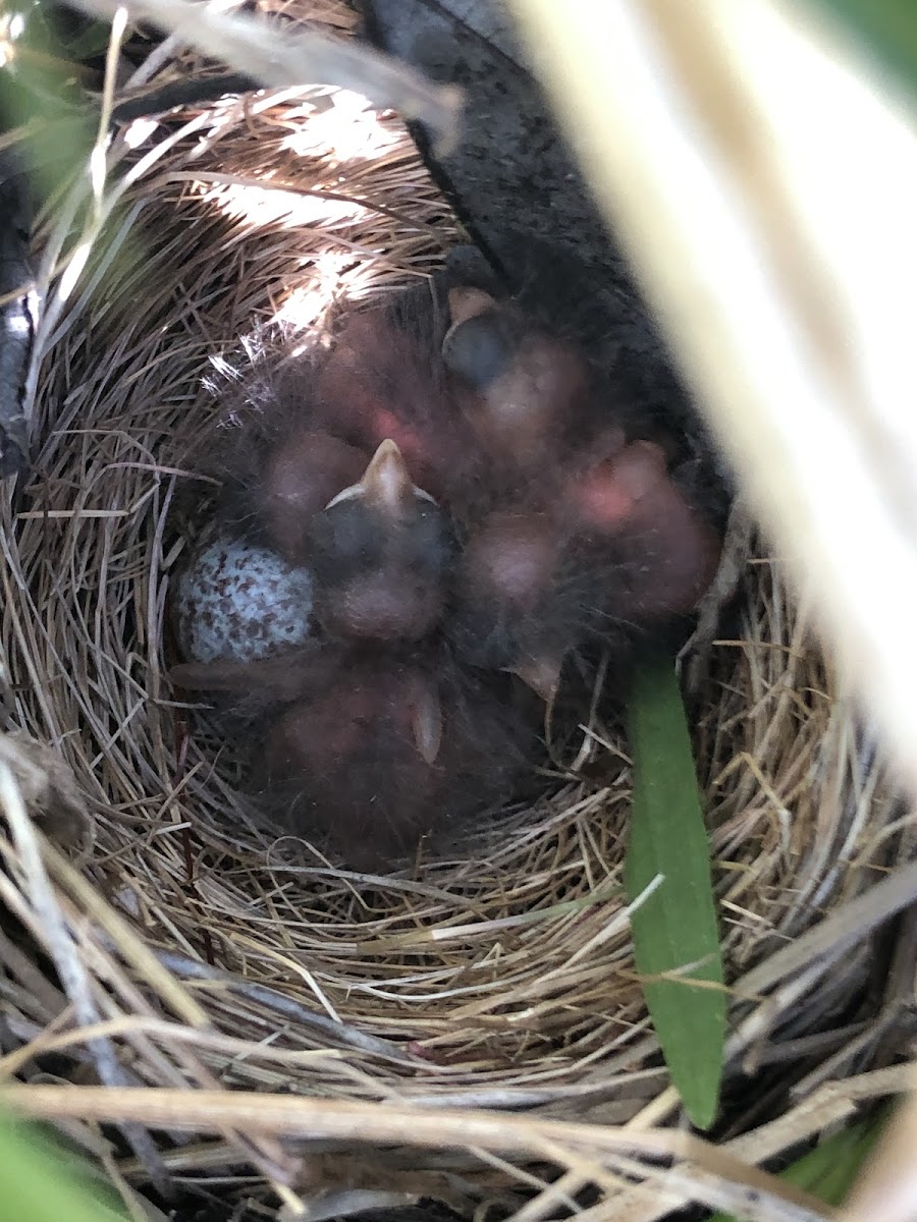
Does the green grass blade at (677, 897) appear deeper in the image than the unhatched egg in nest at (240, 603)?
no
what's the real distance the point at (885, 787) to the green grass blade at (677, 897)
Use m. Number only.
0.028
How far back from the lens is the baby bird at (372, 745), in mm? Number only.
183
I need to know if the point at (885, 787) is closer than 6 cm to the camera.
no
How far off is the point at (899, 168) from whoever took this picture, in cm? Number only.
10.4
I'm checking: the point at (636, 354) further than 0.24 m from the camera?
no
